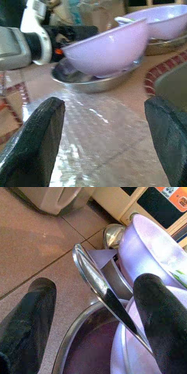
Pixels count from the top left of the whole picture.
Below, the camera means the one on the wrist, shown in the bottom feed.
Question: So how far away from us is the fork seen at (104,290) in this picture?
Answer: 0.093 meters.

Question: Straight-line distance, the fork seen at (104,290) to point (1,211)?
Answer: 0.160 meters.

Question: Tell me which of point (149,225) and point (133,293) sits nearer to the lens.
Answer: Point (133,293).

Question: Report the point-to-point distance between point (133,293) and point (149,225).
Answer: 0.163 meters.

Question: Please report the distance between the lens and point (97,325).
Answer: 0.147 meters.

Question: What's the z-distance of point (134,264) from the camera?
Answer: 0.172 meters.

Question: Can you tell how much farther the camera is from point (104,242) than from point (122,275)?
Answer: 0.034 meters.

